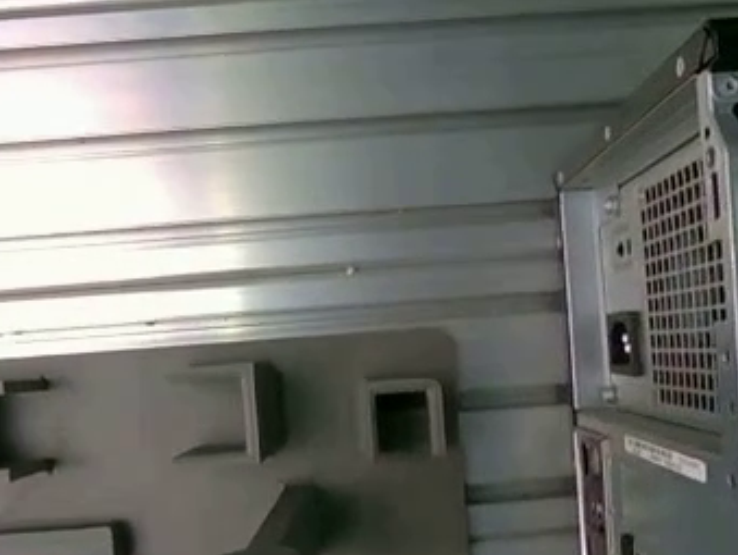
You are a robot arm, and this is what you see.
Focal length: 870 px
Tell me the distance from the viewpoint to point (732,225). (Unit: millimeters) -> 195 millimetres
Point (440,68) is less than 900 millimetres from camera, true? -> yes
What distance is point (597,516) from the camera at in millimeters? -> 322 millimetres
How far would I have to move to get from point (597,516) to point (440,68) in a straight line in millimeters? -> 197 millimetres
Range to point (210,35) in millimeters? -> 379 millimetres
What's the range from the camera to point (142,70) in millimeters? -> 378 millimetres
